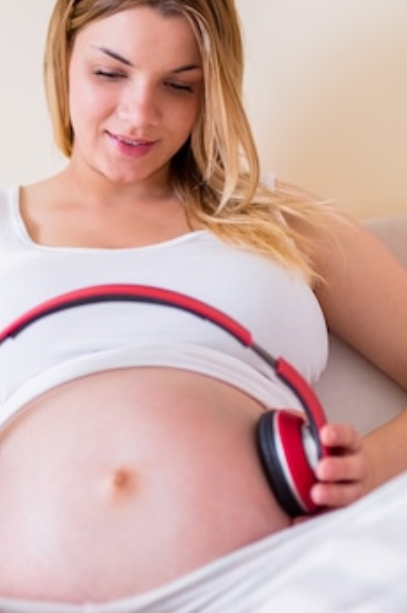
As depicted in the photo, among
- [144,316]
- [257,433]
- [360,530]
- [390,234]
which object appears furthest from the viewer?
[390,234]

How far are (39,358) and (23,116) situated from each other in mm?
629

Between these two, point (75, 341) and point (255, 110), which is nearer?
point (75, 341)

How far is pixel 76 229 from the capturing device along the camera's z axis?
3.40 ft

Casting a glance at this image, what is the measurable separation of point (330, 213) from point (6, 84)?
65 cm

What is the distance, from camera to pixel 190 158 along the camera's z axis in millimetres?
1135

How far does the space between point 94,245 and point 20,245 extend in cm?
9

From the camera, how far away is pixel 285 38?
1.41 meters

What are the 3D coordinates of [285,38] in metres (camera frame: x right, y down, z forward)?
(0.14, -0.46, 1.41)

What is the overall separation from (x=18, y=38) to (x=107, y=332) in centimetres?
70

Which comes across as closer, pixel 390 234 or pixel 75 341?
pixel 75 341

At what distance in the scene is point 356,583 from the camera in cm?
53

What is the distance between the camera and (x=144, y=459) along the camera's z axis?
76cm

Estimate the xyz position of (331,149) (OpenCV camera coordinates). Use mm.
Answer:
(228, -278, 1446)

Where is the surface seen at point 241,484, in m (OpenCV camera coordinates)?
(0.04, 0.17, 0.76)

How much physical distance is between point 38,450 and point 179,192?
1.49ft

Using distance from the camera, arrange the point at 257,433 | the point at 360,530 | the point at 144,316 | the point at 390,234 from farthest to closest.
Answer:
1. the point at 390,234
2. the point at 144,316
3. the point at 257,433
4. the point at 360,530

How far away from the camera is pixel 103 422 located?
2.63 ft

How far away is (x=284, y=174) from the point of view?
1.45 m

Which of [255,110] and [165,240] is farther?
[255,110]

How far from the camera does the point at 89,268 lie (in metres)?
0.97

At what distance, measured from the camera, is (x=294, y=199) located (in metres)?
1.09

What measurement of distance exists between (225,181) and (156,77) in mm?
174
